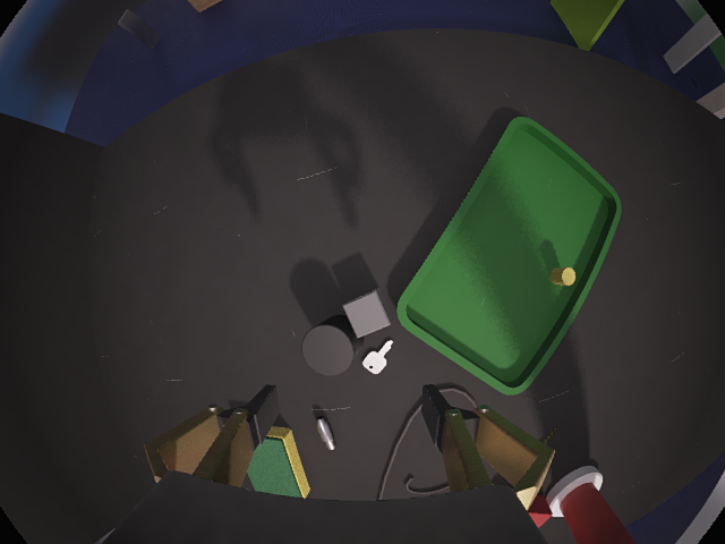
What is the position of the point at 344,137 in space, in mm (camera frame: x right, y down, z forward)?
(-18, -140, 256)

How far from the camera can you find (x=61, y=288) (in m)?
0.288

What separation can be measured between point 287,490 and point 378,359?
212 millimetres

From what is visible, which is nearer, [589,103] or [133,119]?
[589,103]

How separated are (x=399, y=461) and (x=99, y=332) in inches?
23.57

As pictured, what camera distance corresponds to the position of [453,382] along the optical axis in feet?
0.787

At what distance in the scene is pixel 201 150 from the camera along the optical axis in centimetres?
29.1

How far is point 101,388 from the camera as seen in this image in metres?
0.349

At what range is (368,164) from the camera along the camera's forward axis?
25.2 centimetres

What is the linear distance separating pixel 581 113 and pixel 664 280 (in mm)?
238

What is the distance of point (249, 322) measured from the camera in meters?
0.277

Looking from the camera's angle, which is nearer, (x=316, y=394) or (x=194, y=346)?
(x=316, y=394)

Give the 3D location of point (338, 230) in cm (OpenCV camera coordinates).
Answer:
(-2.4, -4.0, 25.8)

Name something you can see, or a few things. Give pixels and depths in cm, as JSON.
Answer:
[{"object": "sponge", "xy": [278, 466], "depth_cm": 24.4}, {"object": "plug", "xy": [325, 432], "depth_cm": 24.9}, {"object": "cylinder", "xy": [331, 346], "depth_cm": 20.9}, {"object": "tray", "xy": [513, 260], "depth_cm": 22.6}, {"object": "cube", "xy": [368, 313], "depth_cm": 22.2}, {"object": "cap", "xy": [562, 275], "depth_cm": 19.5}]

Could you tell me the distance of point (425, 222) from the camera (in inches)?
9.59

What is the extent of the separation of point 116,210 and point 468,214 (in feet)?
1.829

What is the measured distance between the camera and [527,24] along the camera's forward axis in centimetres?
80.9
